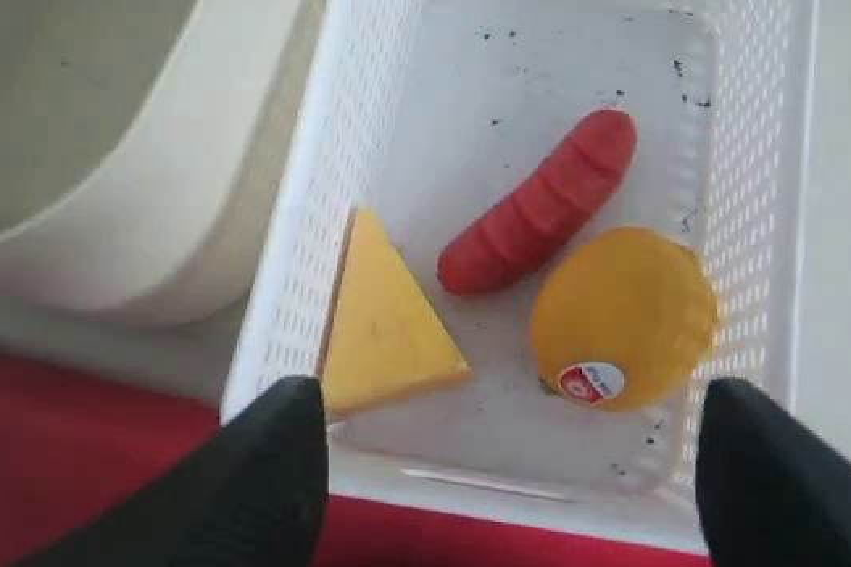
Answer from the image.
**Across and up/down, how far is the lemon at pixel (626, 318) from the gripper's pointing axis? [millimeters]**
36 to the right; 42 down

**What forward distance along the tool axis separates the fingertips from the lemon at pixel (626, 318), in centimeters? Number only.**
11.7

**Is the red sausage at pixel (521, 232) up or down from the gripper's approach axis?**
down

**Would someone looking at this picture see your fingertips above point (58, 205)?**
no

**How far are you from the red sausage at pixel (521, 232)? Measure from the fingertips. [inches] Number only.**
6.4

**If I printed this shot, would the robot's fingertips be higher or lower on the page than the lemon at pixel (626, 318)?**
lower

